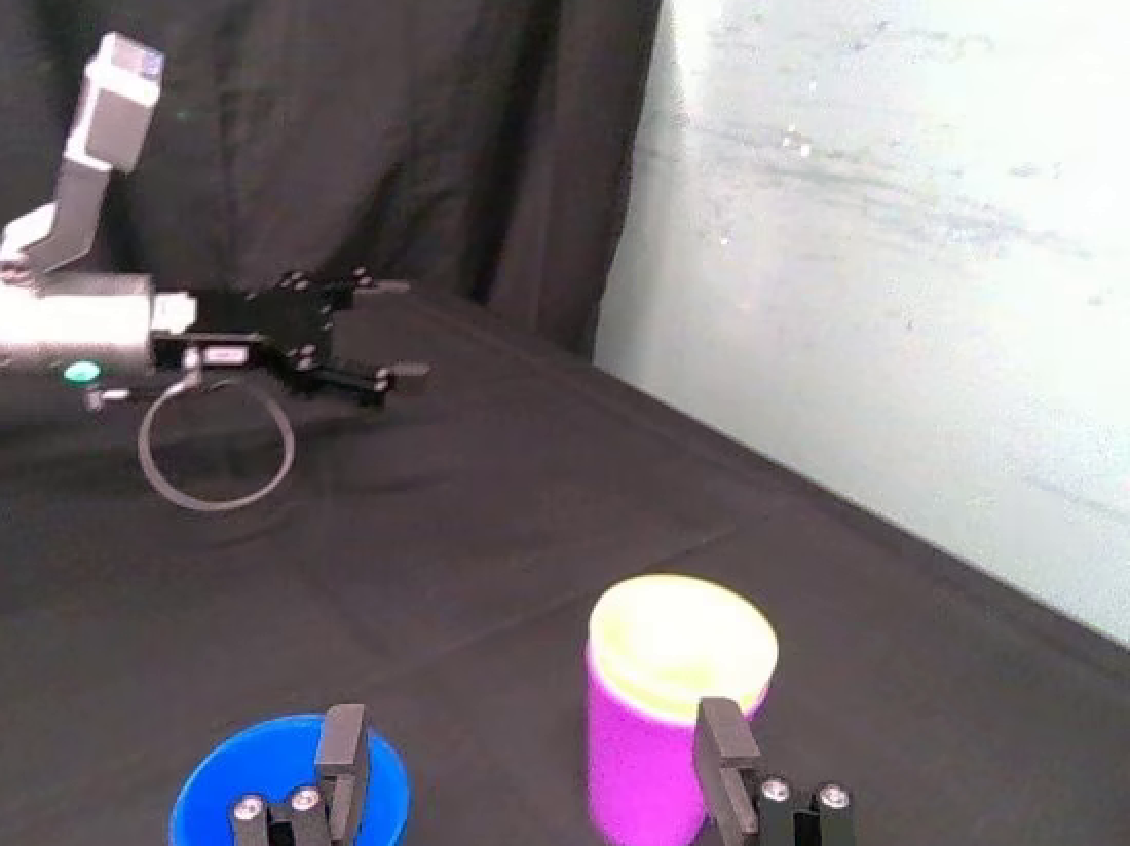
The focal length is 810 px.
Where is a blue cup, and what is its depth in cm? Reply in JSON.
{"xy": [231, 768], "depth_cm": 24.5}
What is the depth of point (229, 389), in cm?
66.5
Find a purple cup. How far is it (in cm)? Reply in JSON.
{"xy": [658, 756], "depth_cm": 26.7}
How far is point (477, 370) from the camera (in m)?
0.725
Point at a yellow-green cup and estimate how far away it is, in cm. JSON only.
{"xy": [679, 633], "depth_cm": 28.8}
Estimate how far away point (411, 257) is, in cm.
95.0
